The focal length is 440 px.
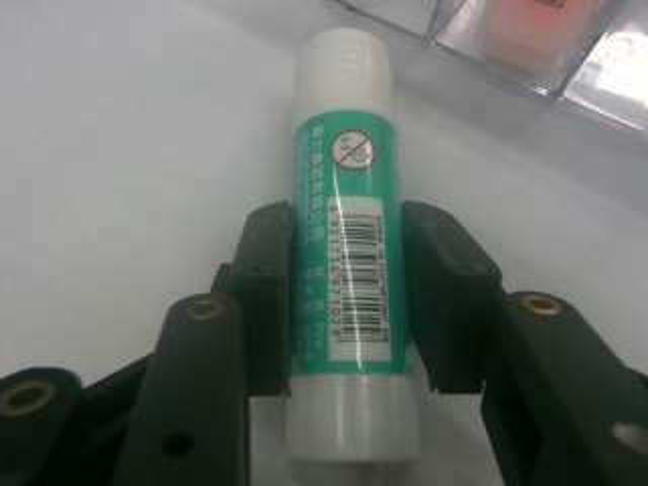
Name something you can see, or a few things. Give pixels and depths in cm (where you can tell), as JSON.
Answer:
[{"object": "clear organizer", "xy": [598, 61]}, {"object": "glue stick", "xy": [347, 231], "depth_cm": 8.6}]

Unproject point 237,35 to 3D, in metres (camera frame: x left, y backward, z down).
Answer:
(0.028, -0.140, -0.067)

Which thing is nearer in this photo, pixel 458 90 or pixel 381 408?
pixel 381 408

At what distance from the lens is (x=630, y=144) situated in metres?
0.125

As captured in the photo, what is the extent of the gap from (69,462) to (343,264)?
5.2cm

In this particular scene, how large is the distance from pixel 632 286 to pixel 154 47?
0.152 metres

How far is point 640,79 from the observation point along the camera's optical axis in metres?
0.132

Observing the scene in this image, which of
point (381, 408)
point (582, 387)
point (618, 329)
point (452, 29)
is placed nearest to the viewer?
point (582, 387)

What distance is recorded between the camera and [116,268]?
11.0 centimetres

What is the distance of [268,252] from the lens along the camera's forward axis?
77 millimetres

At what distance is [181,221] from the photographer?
4.52 inches

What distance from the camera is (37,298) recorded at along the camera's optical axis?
0.106m

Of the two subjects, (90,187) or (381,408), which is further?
(90,187)

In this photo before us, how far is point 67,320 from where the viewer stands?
0.342ft

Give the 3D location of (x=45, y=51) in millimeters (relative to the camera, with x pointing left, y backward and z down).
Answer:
(89, -137, -61)

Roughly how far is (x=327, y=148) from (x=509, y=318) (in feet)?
0.151

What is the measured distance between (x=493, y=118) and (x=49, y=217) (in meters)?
0.126

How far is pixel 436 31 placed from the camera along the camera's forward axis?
0.133 meters
